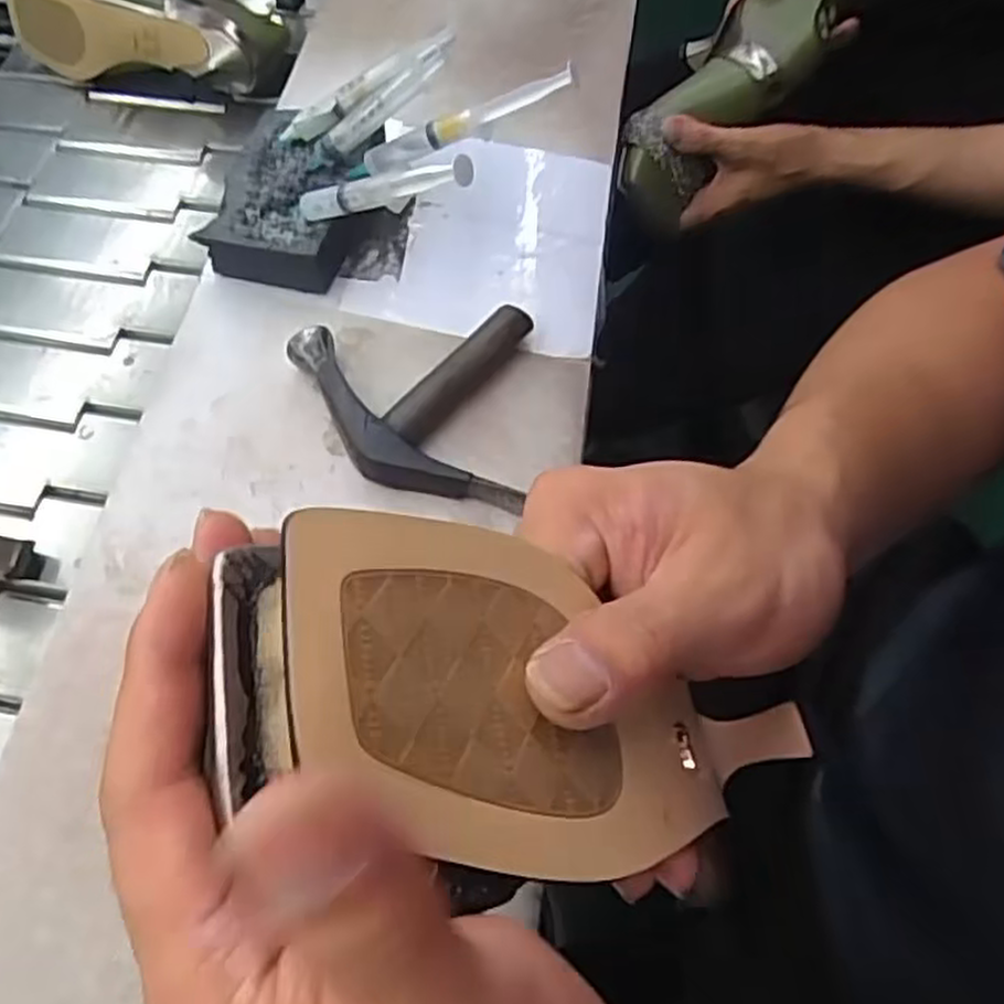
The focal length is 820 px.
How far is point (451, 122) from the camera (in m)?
0.469
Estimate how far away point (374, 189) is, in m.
0.451
